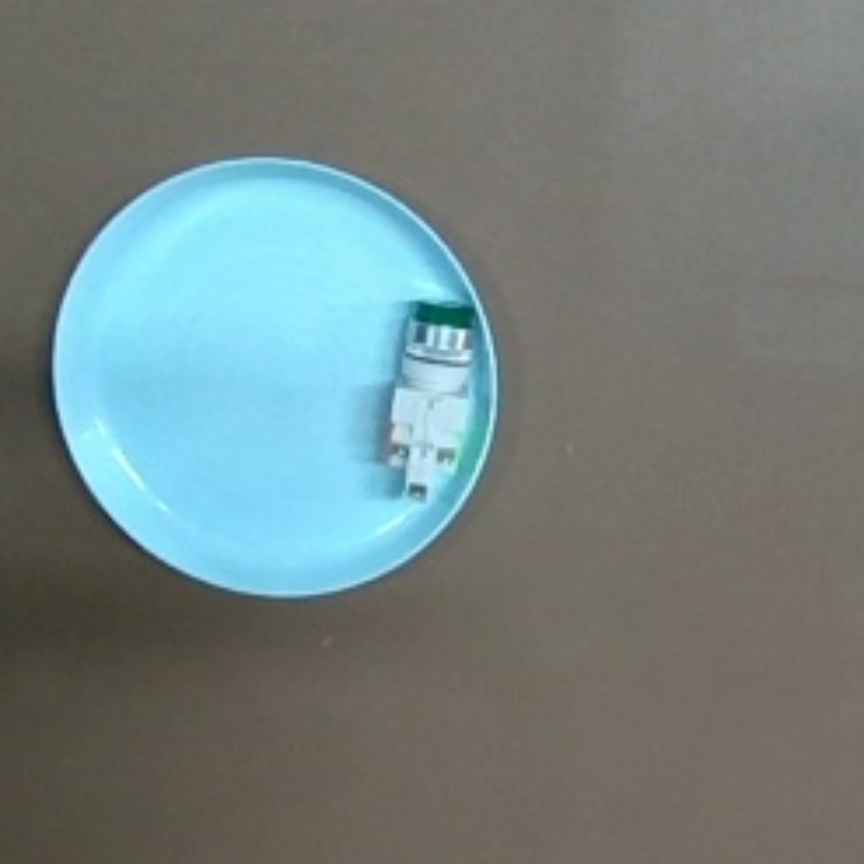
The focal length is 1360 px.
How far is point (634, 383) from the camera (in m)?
0.581
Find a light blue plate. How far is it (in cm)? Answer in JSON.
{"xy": [229, 337], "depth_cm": 57.2}
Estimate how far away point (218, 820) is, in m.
0.642
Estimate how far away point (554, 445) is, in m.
0.589
